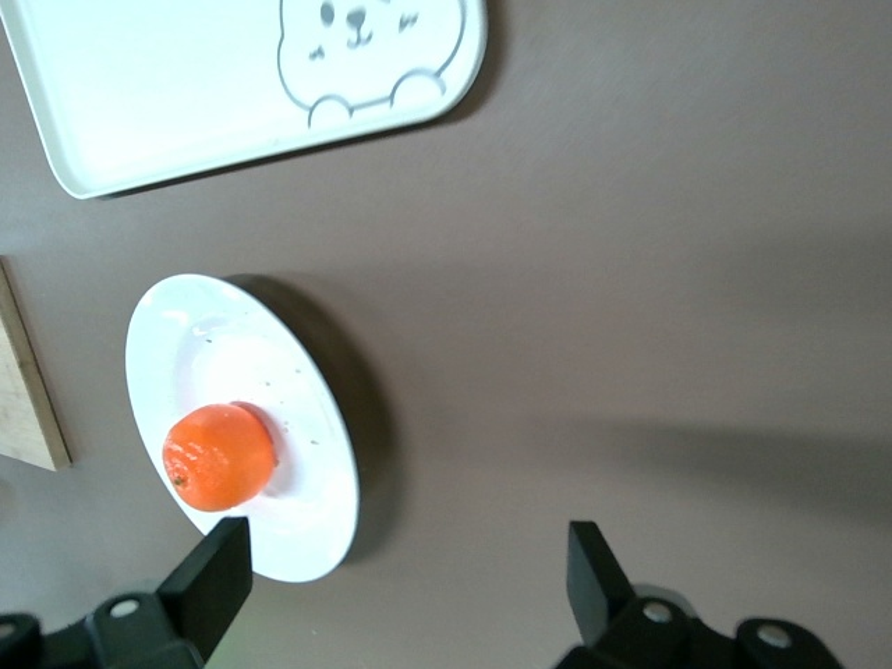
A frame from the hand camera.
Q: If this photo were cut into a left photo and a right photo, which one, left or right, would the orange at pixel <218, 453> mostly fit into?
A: left
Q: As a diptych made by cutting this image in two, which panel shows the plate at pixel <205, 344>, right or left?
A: left
